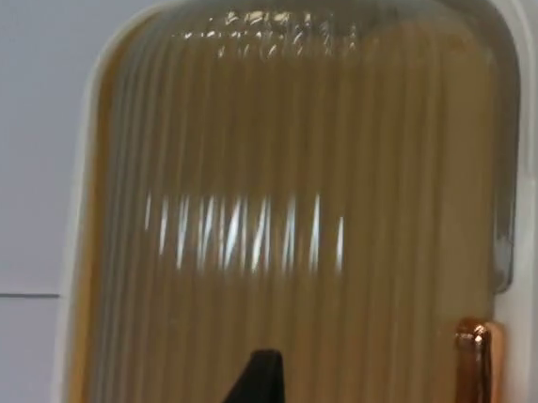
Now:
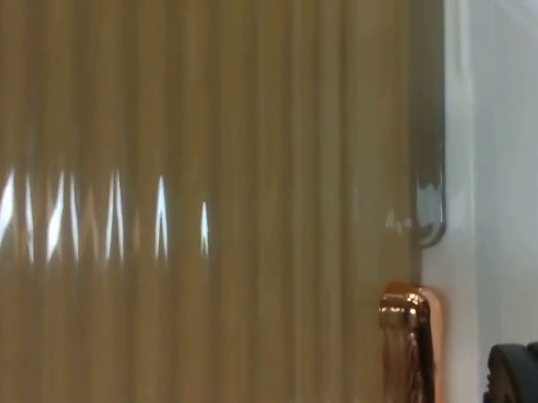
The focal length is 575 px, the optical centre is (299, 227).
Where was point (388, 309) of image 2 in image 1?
[463, 336]
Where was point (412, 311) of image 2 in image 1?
[478, 338]
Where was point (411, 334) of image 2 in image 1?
[478, 356]
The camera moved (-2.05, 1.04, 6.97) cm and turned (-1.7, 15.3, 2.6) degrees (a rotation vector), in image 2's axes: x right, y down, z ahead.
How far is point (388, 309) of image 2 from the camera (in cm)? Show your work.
Match in image 1: (463, 336)
Lens distortion: small
With the camera's turn undone = (463, 336) rotated by (1.7, -15.3, -2.6) degrees = (309, 311)
Shift in x = 309 − 388 = -79 px
Pixels from centre = 309 − 299 = 10 px
Depth = (focal length × move right − pixels from centre × move ahead) / shift = (575 × (-2.05) − 10 × 6.97) / (-79) = (-1178.75 − 69.7) / (-79) = -1248.45 / (-79) = 15.8 cm
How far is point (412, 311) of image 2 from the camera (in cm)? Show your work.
Match in image 1: (478, 338)
Lens distortion: small
With the camera's turn undone = (478, 338) rotated by (1.7, -15.3, -2.6) degrees = (323, 311)
Shift in x = 323 − 412 = -89 px
Pixels from centre = 323 − 299 = 24 px
Depth = (focal length × move right − pixels from centre × move ahead) / shift = (575 × (-2.05) − 24 × 6.97) / (-89) = (-1178.75 − 167.28) / (-89) = -1346.03 / (-89) = 15.1 cm
